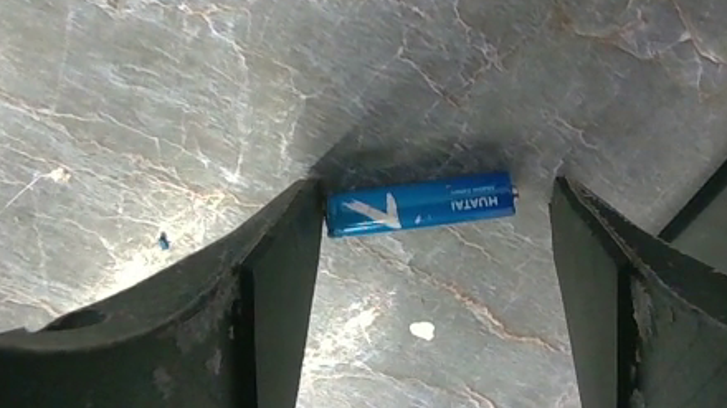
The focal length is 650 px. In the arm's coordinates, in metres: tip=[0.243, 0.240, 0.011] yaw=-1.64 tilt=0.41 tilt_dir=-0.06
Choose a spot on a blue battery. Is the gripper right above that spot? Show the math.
Blue battery: pixel (417, 204)
Going straight down, the gripper lands at: (433, 190)
Gap right in the picture ≈ -0.003 m
Gap up in the picture ≈ 0.001 m
Picture right, in the arm's axes = (cos(yaw), sin(yaw)) = (cos(-1.64), sin(-1.64)) = (-0.069, -0.998)
Picture up, in the arm's axes = (-sin(yaw), cos(yaw)) = (0.998, -0.069)
Move = gap right · picture right + gap up · picture up = -0.003 · (-0.069, -0.998) + 0.001 · (0.998, -0.069) = (0.001, 0.003) m
Target = tip + move = (0.243, 0.240) + (0.001, 0.003) = (0.244, 0.243) m
Distance to move = √(0.001² + 0.003²) = 0.003 m
Lined up (within 0.02 m)? 0.003 < 0.02, so yes
